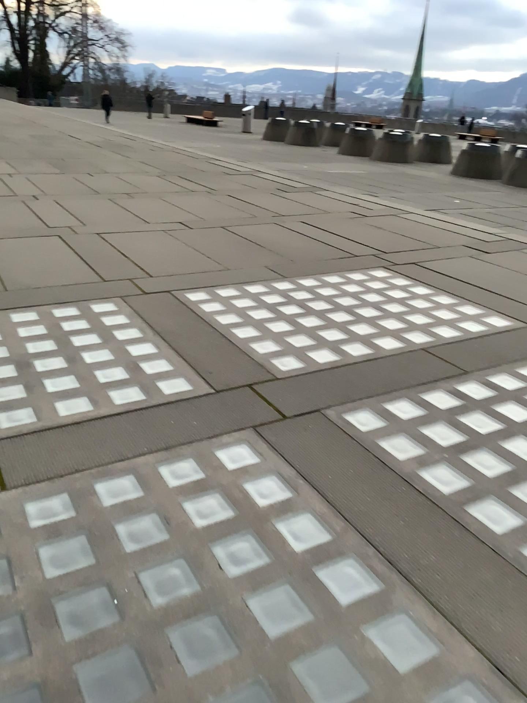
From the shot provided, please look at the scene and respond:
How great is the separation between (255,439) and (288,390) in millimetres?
542

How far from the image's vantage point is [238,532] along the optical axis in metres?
2.16

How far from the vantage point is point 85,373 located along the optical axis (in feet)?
10.8

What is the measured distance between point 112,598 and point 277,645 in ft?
1.77

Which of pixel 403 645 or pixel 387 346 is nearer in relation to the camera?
pixel 403 645

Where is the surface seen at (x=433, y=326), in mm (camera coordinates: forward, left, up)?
(4242, -1240, 123)

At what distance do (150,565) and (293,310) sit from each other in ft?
8.91

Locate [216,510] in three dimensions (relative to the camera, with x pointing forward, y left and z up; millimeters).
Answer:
(2279, 177, -649)

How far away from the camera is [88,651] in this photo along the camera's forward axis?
166 cm

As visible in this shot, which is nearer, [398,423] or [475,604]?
[475,604]

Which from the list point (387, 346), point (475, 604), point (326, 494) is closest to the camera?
point (475, 604)

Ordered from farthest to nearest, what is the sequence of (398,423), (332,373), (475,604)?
(332,373), (398,423), (475,604)

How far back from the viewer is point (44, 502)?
88.9 inches

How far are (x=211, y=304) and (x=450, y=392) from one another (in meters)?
1.91

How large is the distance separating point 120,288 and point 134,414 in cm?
198

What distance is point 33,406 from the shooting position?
9.45 ft

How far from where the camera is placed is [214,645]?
5.63ft

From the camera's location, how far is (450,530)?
2.23m

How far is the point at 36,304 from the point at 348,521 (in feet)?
9.61

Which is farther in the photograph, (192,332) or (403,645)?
(192,332)

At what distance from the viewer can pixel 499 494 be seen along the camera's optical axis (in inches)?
96.9

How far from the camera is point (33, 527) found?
83.8 inches

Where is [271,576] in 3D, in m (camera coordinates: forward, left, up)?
(1.96, -0.03, -0.78)
